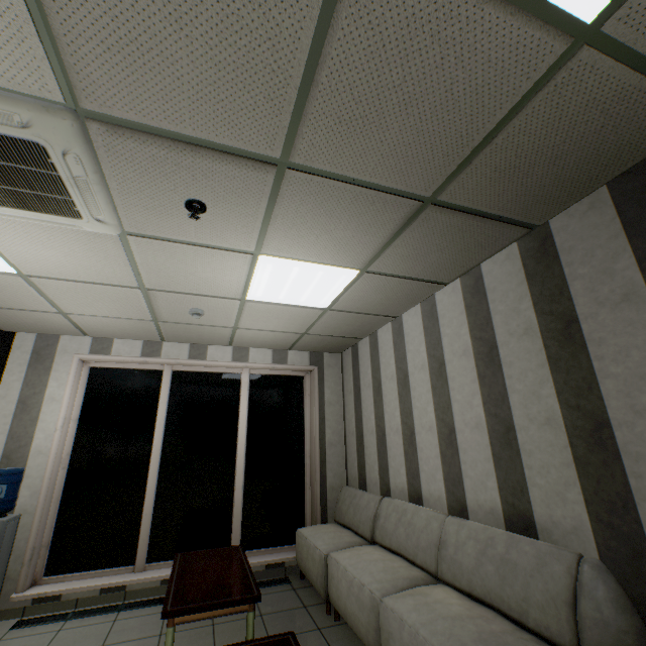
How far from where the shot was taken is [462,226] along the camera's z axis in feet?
8.01

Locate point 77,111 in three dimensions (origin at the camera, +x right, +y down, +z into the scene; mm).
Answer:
(-1176, -1012, 1546)

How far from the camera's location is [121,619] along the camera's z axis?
139 inches

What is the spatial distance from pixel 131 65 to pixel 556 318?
283 centimetres

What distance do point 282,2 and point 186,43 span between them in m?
0.41

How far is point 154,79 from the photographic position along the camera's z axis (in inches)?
55.3

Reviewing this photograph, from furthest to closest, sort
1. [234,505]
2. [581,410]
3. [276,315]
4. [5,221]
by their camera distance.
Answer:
[234,505] > [276,315] > [5,221] > [581,410]

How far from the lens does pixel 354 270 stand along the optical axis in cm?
306

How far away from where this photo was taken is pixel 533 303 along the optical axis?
247cm

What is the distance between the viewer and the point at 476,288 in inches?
119

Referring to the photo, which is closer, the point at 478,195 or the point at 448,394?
the point at 478,195

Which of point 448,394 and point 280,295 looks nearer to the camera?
point 448,394

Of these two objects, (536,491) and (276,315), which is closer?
(536,491)

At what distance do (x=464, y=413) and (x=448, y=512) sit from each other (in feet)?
3.22

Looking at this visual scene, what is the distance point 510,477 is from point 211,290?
10.4 ft

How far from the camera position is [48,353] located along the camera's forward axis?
14.8 feet

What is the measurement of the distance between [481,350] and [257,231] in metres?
2.18

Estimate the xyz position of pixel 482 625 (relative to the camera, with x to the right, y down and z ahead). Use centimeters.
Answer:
(104, 196, 210)

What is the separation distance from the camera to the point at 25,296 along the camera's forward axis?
11.2 ft

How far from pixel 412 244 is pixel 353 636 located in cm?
373

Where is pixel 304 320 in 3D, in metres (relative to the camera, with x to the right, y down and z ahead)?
(-0.25, -0.03, 4.29)

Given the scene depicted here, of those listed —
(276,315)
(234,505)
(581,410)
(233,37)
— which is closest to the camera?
(233,37)

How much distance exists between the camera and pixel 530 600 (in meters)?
2.07
